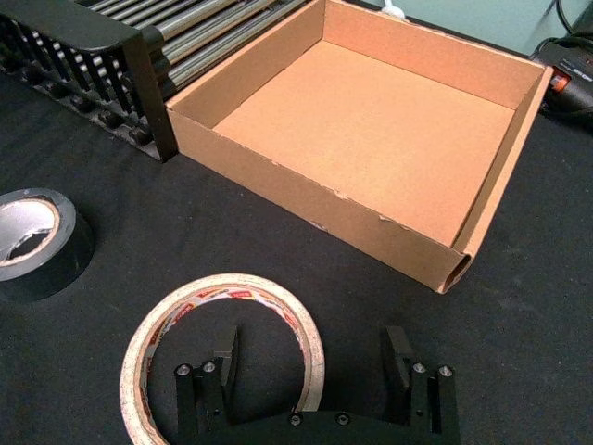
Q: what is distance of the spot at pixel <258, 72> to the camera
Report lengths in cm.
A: 28.9 cm
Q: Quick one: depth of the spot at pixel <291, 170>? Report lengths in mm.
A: 198 mm
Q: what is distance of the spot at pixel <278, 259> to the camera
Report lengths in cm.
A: 21.0 cm
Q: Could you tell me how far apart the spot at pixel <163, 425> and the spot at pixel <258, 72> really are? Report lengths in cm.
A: 24.9 cm
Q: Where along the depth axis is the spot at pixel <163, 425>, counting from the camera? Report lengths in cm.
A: 16.0 cm
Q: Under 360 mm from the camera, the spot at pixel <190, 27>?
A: yes
